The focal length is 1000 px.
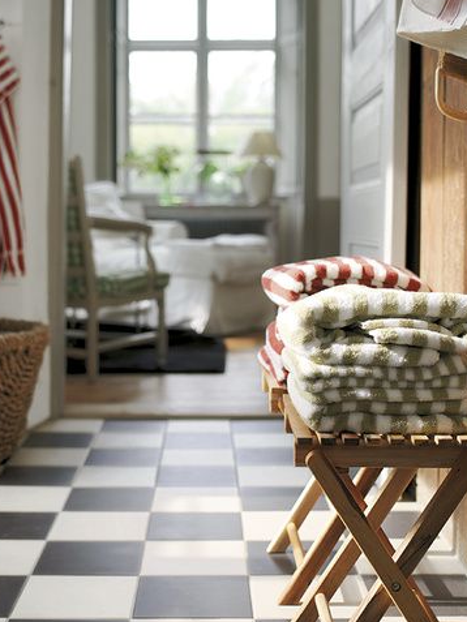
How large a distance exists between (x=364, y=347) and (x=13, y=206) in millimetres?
2046

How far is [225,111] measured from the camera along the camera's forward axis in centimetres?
724

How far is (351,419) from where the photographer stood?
163cm

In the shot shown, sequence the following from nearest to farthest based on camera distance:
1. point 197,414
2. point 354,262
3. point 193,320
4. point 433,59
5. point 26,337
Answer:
1. point 354,262
2. point 433,59
3. point 26,337
4. point 197,414
5. point 193,320

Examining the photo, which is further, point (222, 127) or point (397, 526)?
point (222, 127)

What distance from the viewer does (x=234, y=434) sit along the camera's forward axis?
11.7 feet

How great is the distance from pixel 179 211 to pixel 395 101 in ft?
13.5

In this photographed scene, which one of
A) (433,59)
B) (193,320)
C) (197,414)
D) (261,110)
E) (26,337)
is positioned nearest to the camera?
(433,59)

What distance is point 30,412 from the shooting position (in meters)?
3.56

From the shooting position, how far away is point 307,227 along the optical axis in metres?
6.75

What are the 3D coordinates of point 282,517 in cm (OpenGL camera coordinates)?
(13, -53, -264)

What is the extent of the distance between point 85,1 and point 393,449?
5795 millimetres

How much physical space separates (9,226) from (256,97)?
4190 millimetres

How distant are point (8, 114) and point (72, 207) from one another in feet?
3.49

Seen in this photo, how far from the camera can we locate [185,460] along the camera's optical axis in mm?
3199

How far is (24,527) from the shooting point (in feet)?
8.20

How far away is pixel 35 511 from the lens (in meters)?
2.63

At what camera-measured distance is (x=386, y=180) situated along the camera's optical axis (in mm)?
2797

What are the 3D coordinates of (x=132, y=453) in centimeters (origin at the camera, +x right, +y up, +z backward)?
(-33, -46, -327)

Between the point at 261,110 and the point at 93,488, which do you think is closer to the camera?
the point at 93,488

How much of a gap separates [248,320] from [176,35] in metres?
2.34

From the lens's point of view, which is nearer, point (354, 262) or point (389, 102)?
point (354, 262)

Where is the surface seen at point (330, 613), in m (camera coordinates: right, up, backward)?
(0.18, -0.58, -1.96)
